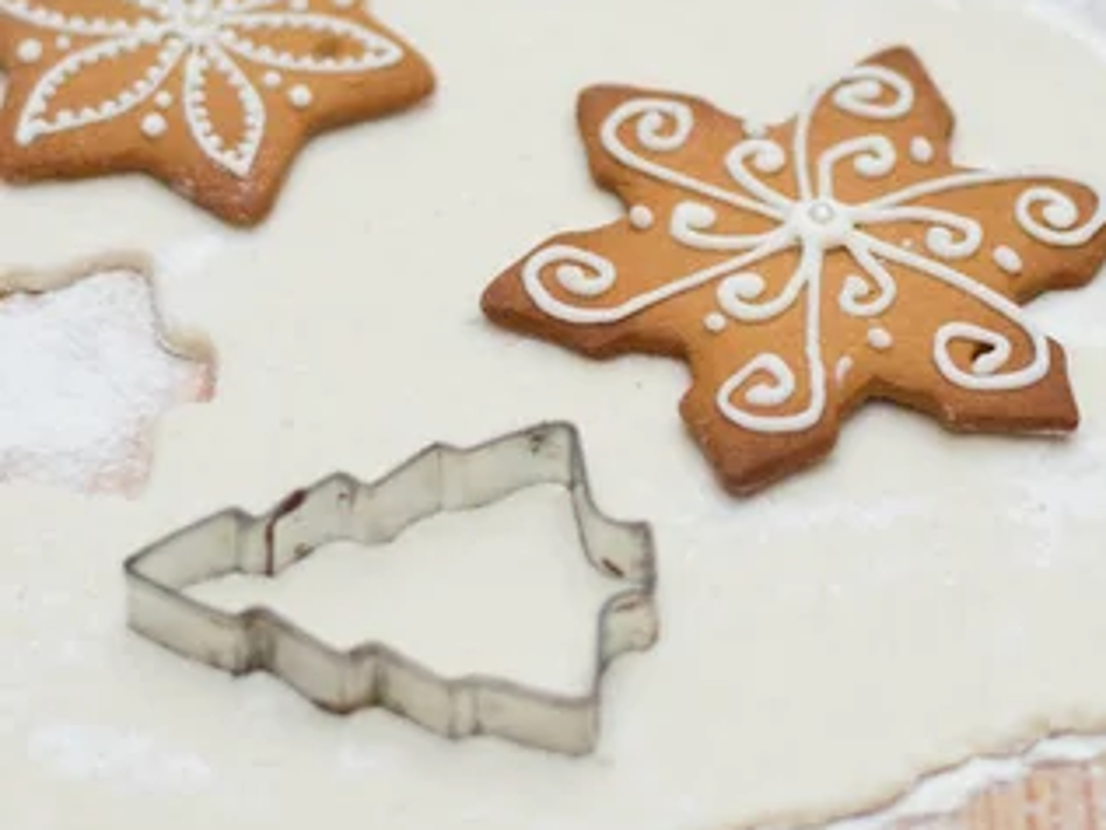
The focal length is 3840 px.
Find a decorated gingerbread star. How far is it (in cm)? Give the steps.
Position in the image: (820, 267)
Opposite edges: (512, 267), (1086, 281)
Size in the image = √((1086 - 512)² + (281 - 267)²) = 574 px
Physical size ≈ 7.5 cm
Depth = focal length · physical size / size in the image = 3840 · 7.5 / 574 = 50.2 cm
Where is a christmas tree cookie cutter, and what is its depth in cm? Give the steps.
Position in the image: (383, 527)
Opposite edges: (131, 590), (656, 590)
Size in the image = 656 - 131 = 525 px
Physical size ≈ 6.4 cm
Depth = focal length · physical size / size in the image = 3840 · 6.4 / 525 = 46.8 cm
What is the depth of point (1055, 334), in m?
0.511
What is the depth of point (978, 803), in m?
0.471
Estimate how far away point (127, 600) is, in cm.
47.5
